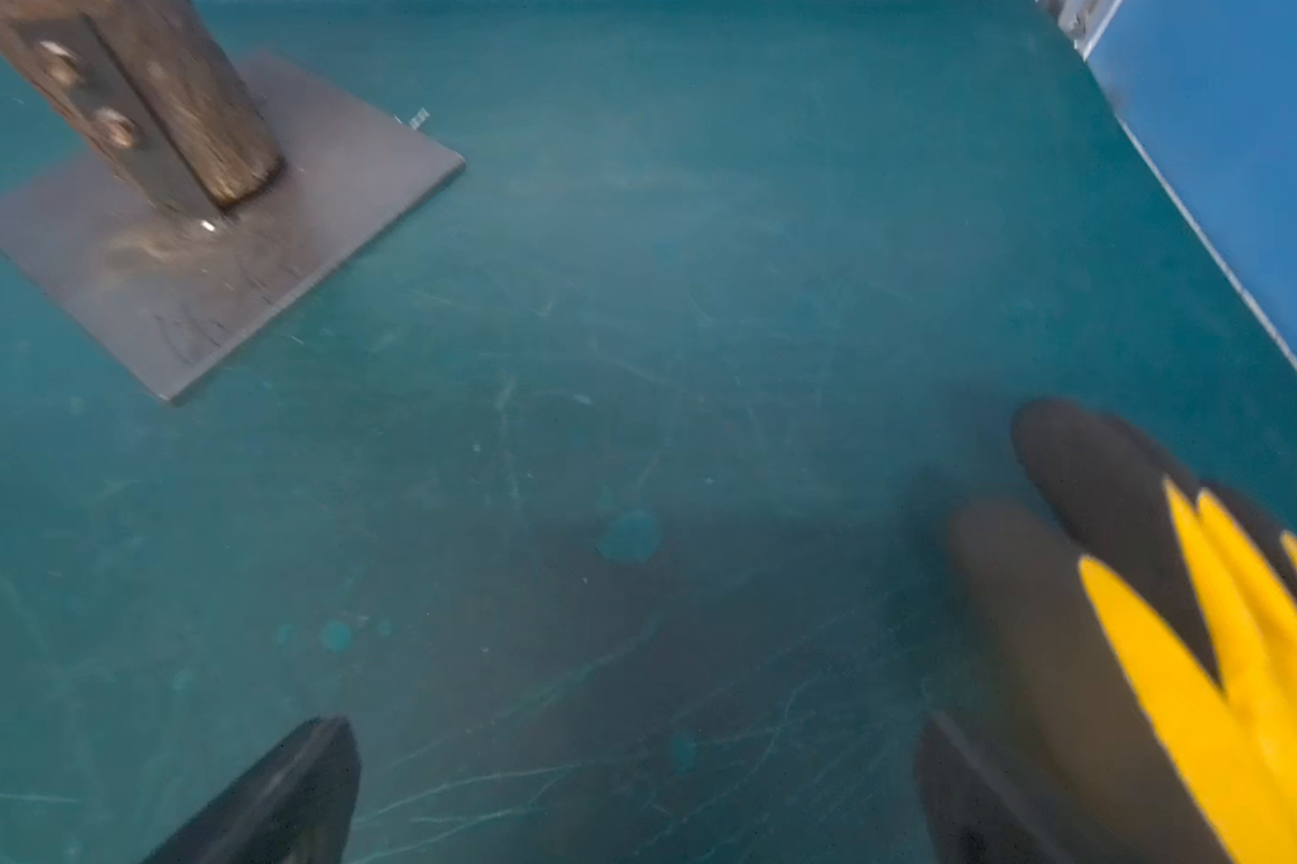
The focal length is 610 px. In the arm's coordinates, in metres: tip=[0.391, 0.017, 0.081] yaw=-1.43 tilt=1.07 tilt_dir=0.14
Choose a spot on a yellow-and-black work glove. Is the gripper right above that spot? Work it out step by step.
Yellow-and-black work glove: pixel (1258, 699)
Spot straight below the gripper: (620, 811)
Error right in the image: about 0.135 m
Error up in the image: about 0.017 m
Image right, in the arm's axes = (cos(yaw), sin(yaw)) = (cos(-1.43), sin(-1.43)) = (0.140, -0.990)
Image up, in the arm's axes = (-sin(yaw), cos(yaw)) = (0.990, 0.140)
Move = error right * image right + error up * image up = 0.135 * (0.140, -0.990) + 0.017 * (0.990, 0.140) = (0.036, -0.131) m
Target = tip + move = (0.391, 0.017) + (0.036, -0.131) = (0.427, -0.114) m
Distance to move = sqrt(0.036^2 + (-0.131)^2) = 0.136 m
Lined up (within 0.02 m)? 0.136 >= 0.02, so no
